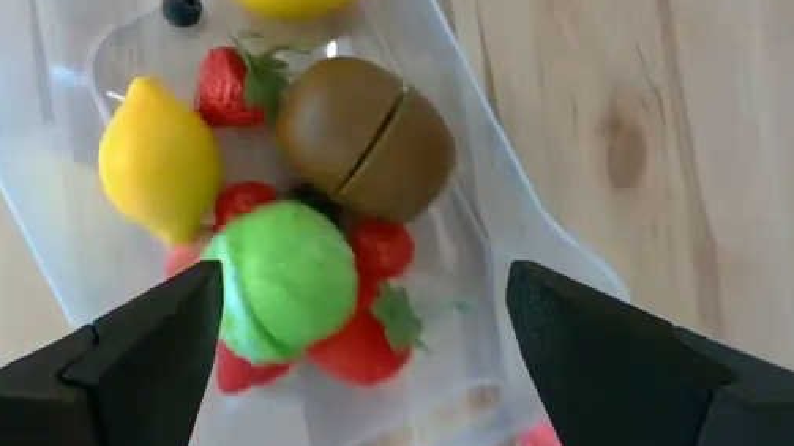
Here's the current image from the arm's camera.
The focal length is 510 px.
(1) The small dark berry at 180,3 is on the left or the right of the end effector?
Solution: left
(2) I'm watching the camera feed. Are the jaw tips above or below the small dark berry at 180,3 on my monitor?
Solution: Below.
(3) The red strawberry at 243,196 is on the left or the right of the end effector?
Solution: left
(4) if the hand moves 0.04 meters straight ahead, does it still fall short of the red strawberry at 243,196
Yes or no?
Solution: Yes.
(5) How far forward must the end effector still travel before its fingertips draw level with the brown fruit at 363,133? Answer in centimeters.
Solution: 6.6
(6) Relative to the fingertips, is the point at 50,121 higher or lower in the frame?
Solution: Higher.
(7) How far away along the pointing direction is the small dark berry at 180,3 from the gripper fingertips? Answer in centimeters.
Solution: 11.8
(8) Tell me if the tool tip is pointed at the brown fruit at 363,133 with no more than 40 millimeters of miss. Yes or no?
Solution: Yes.
